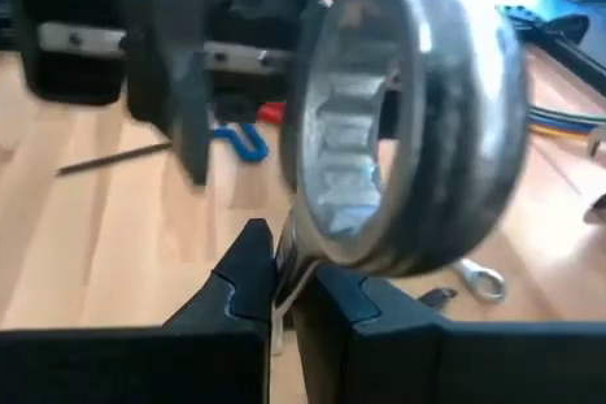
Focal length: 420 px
[INFO] lateral gap to the small silver wrench at (484, 281): right 0.151m
[INFO] TCP to the small silver wrench at (484, 281) along tool axis: 0.150m
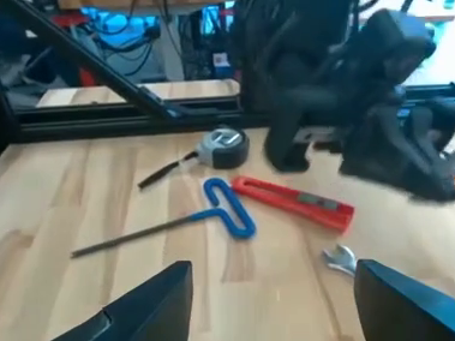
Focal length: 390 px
[INFO] lateral gap to the small silver wrench at (339, 256): right 0.075m
[INFO] TCP to the small silver wrench at (339, 256) along tool axis: 0.241m
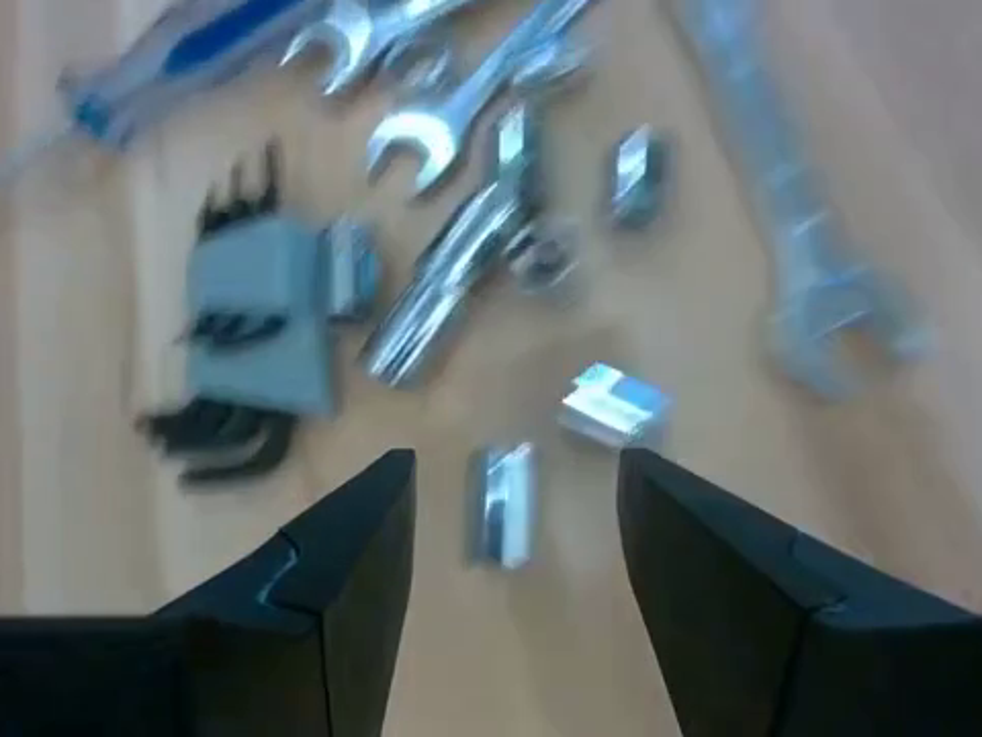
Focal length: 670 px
[INFO] lateral gap to the small silver wrench at (428, 125): left 0.025m
[INFO] TCP to the small silver wrench at (428, 125) along tool axis: 0.110m
